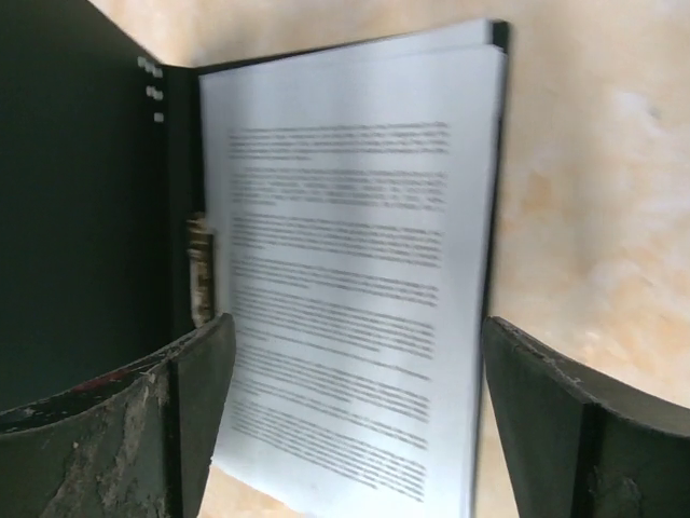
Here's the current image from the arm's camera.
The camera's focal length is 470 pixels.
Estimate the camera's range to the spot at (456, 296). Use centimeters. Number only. 25
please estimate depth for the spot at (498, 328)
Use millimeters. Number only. 131
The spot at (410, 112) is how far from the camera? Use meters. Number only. 0.25
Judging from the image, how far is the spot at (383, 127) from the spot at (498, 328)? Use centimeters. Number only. 16
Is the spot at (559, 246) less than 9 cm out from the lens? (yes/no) No
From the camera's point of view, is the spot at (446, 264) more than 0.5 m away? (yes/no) No
